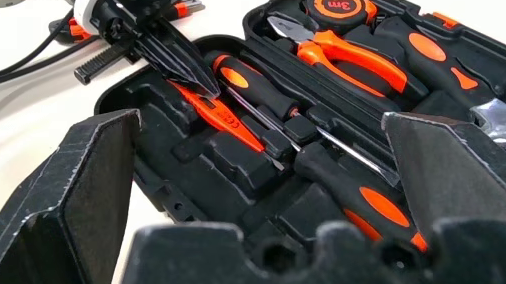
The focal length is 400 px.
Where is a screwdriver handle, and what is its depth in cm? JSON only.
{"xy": [366, 207], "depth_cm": 22.7}
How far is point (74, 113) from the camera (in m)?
0.33
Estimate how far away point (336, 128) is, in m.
0.28
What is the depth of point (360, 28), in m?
0.35
